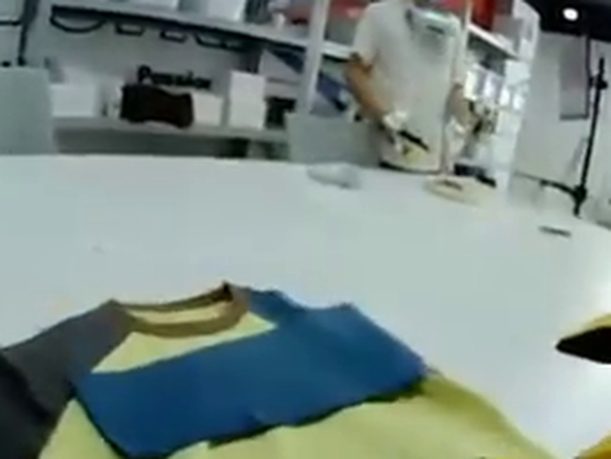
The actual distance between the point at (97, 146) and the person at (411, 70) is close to 1.69 meters.
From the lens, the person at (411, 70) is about 1.73 meters away.
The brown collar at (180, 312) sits 0.44 meters from the camera.
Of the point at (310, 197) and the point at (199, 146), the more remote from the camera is the point at (199, 146).
